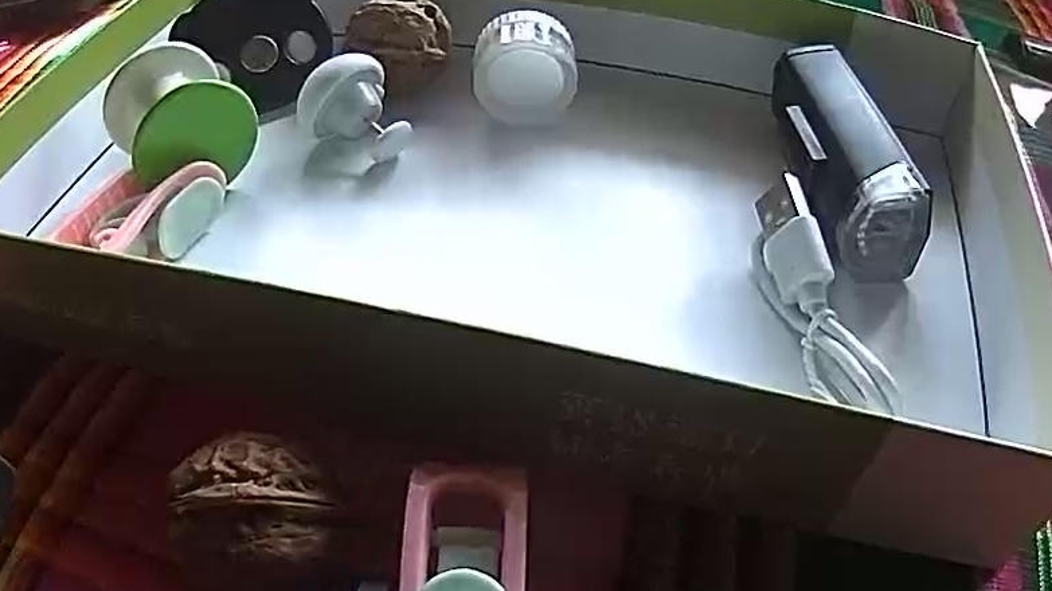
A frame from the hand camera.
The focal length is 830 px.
For someone standing behind the camera and facing the same way, is the walnut to their right or left of the white cap seen at <523, 65>?
left
If paint floods the photo upward from the bottom, does the walnut stay clear of it longer than the black light?
no
After spinning the image half a turn, is the green spool on the left-hand side?
no
If the camera swivels sideways, in which direction, left or right, does the green spool get centred before it is lost?
left
If x were measured rightward from the left edge, which of the walnut and the image centre would have the higher x, the centre or the object?
the centre
A gripper starting at the camera moves straight at a fixed speed. Which of the walnut or the green spool takes more time to reach?
the green spool
